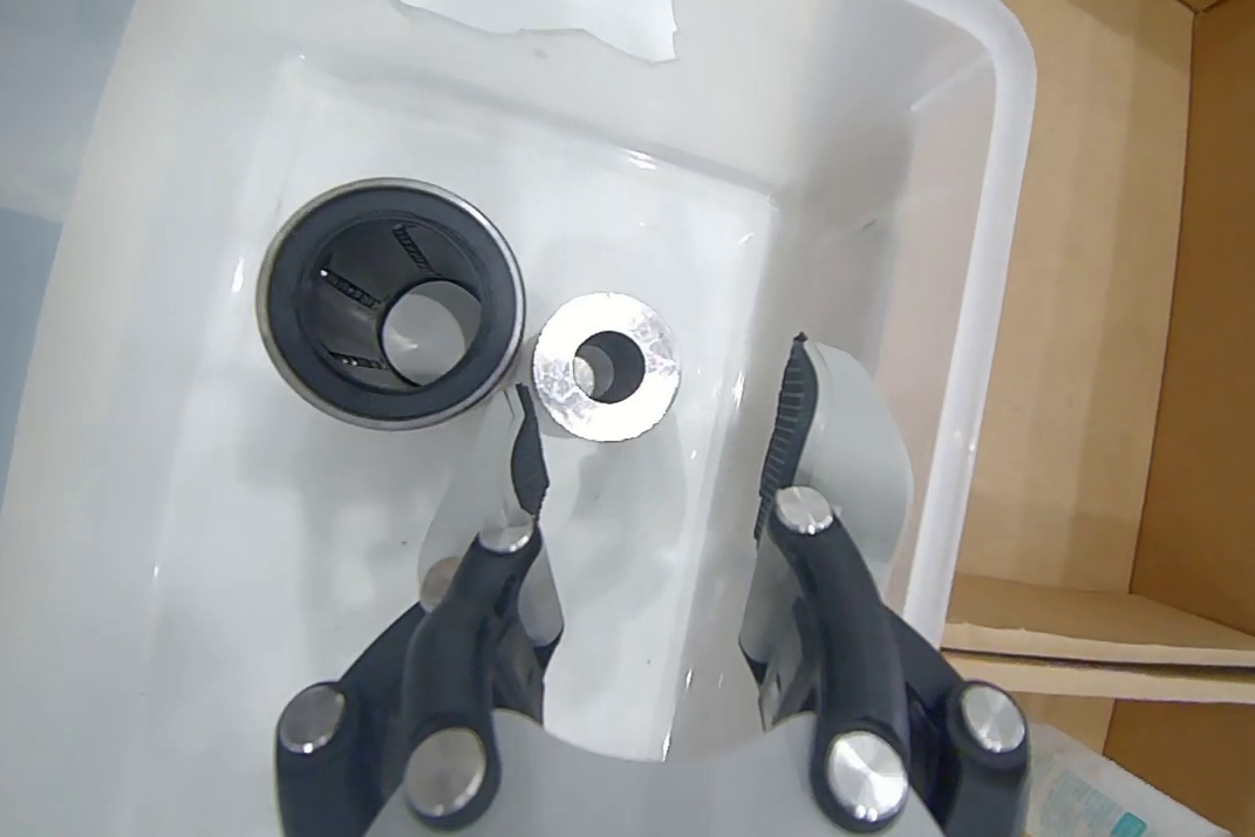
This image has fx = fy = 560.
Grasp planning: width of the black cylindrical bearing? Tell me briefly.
Maybe 5.1 centimetres.

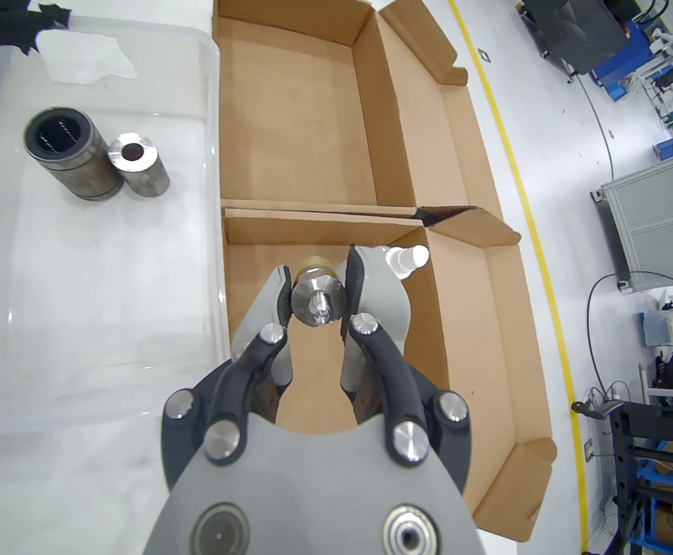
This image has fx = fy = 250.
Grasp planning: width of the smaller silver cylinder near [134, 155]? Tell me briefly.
Maybe 3.8 centimetres.

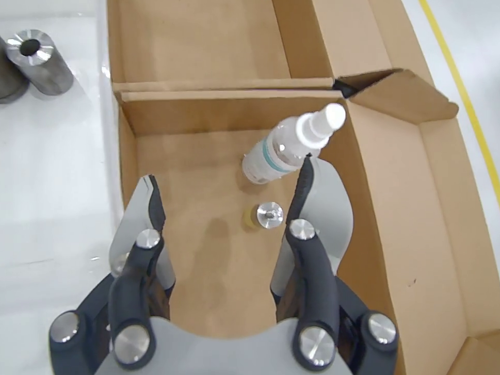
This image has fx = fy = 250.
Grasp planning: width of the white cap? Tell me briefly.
Maybe 2.0 centimetres.

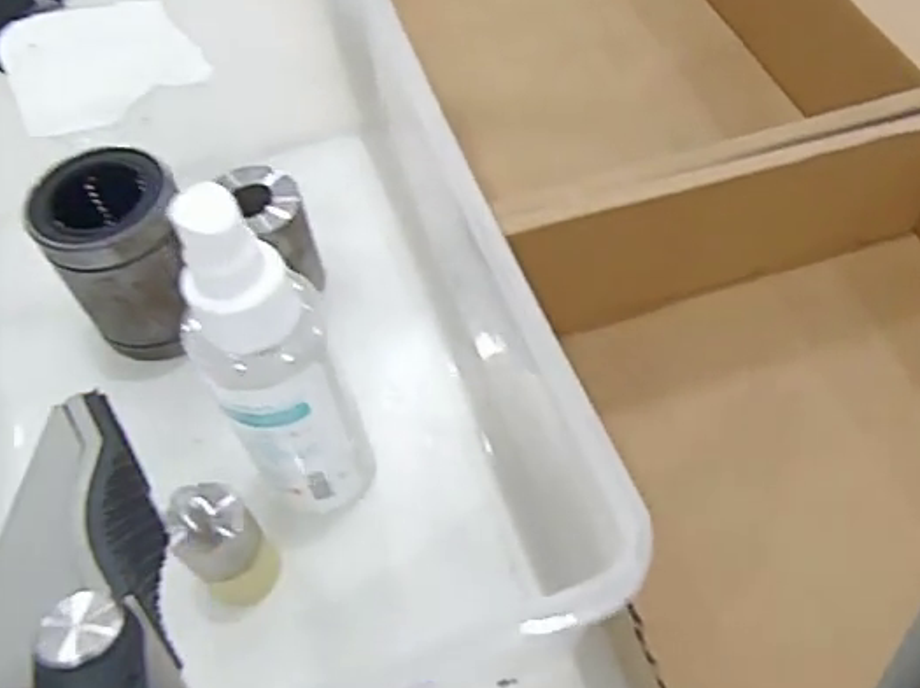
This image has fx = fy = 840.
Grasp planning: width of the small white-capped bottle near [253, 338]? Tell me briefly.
Maybe 3.6 centimetres.

